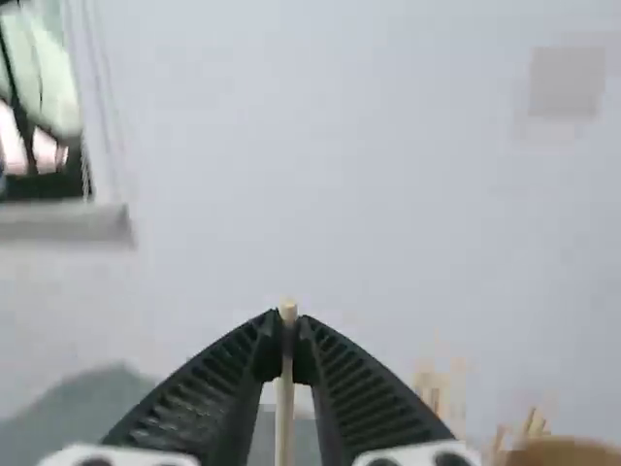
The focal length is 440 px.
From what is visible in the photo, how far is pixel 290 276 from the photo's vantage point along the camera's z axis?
1.743 feet

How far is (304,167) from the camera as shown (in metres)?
0.48

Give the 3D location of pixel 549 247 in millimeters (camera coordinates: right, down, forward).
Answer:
(215, 13, 412)

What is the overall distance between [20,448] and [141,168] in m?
0.40

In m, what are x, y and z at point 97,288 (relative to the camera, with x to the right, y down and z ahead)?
(-0.327, 0.081, 0.647)

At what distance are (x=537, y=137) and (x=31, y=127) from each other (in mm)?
625

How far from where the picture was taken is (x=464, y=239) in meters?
0.44

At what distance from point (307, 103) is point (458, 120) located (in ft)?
0.50

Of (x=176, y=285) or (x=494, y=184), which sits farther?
(x=176, y=285)

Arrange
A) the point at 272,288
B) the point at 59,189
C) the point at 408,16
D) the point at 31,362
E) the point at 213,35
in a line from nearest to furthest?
the point at 408,16 → the point at 213,35 → the point at 272,288 → the point at 59,189 → the point at 31,362

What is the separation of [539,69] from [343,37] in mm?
179

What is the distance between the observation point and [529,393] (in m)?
0.46

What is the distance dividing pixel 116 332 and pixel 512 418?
0.55m

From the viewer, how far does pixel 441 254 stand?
45.6 centimetres

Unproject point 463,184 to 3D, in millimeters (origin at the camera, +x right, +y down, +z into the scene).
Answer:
(140, -47, 428)

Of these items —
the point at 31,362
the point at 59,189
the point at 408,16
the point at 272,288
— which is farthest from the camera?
the point at 31,362

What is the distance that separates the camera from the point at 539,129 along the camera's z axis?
0.39 m

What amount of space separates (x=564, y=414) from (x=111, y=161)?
0.59m

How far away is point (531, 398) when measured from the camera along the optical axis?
45.9 centimetres

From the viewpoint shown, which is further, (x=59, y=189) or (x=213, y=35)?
(x=59, y=189)

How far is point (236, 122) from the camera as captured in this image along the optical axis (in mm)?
490

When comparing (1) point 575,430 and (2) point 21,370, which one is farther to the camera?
(2) point 21,370

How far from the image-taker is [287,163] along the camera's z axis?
487 mm
